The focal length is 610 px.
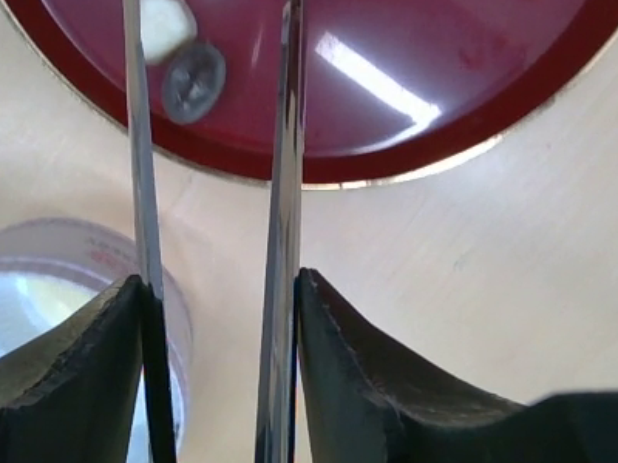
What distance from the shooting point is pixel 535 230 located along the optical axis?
0.326 metres

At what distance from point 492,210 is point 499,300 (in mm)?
51

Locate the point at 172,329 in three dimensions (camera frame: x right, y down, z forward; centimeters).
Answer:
(-6.3, 4.5, 27.7)

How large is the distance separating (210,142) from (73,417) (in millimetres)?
212

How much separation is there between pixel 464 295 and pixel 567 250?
0.058 metres

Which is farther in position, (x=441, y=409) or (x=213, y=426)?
(x=213, y=426)

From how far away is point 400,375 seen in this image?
8.5cm

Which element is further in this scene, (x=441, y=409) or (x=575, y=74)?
(x=575, y=74)

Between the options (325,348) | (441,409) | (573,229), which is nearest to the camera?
(441,409)

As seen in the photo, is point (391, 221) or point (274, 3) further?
point (391, 221)

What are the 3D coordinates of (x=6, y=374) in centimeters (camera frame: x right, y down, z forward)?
(-4.2, 2.0, 8.2)

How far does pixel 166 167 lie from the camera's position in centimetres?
28.9

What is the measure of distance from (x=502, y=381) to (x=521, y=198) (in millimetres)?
106

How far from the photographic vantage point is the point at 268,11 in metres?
0.268

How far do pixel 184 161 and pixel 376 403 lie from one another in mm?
209

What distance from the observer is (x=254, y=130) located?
28.4cm

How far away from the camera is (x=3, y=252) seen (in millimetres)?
252

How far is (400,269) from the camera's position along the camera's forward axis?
0.323m

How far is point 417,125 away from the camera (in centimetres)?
29.5

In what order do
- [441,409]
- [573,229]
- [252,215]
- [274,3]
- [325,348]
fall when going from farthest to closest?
[573,229] > [252,215] > [274,3] > [325,348] > [441,409]

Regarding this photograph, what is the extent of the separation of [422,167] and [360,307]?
0.087m

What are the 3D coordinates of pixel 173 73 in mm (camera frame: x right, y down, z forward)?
(-58, -68, 256)

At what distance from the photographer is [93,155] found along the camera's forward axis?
28.2 cm
